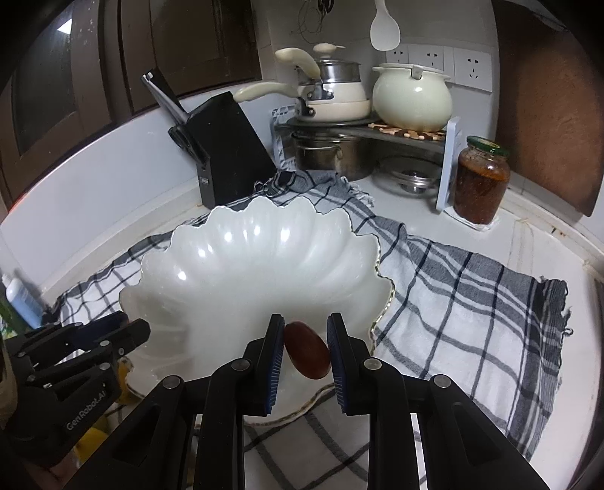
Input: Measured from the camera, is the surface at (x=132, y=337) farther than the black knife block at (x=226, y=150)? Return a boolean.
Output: False
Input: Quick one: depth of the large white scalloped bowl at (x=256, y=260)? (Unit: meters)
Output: 0.311 meters.
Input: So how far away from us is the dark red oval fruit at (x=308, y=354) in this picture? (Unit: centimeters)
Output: 10.5 centimeters.
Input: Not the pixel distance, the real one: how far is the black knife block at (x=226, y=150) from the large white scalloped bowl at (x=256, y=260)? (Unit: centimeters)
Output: 23.4 centimeters.
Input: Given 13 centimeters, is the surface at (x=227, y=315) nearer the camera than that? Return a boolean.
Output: False
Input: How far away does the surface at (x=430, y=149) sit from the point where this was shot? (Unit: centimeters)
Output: 30.5 centimeters.
